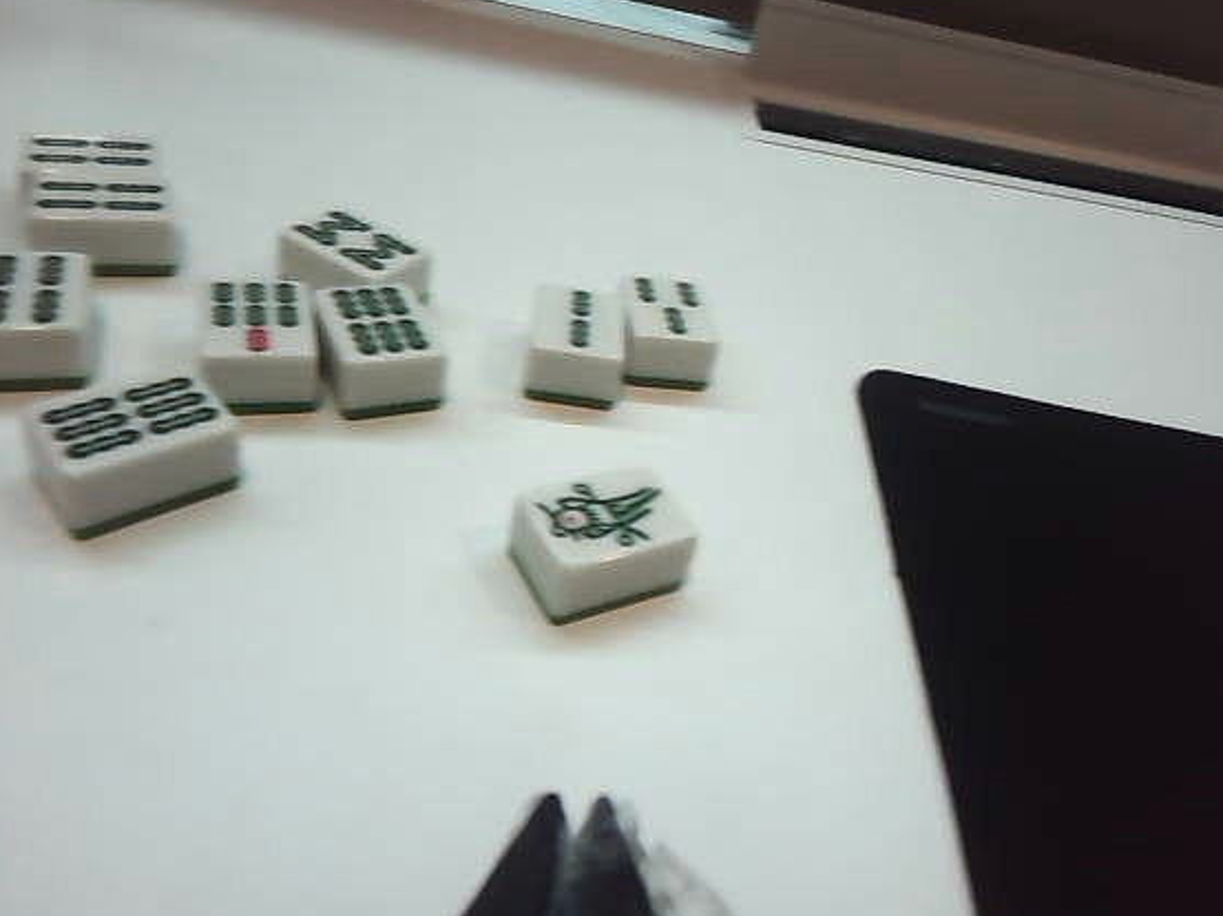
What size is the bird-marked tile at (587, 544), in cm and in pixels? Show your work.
Physical size ≈ 4.9 cm
Edges: (516, 566), (685, 515)
Size in the image = √((685 - 516)² + (566 - 515)²) = 177 px
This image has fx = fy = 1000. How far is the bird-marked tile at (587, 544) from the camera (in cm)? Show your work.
Distance from the camera = focal length × physical size / size in the image = 1000 × 4.9 / 177 = 27.7 cm
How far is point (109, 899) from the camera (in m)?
0.193
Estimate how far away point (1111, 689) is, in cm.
29.3
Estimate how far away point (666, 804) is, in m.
0.235
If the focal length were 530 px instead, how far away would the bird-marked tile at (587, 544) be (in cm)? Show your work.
Distance from the camera = focal length × physical size / size in the image = 530 × 4.9 / 177 = 14.7 cm
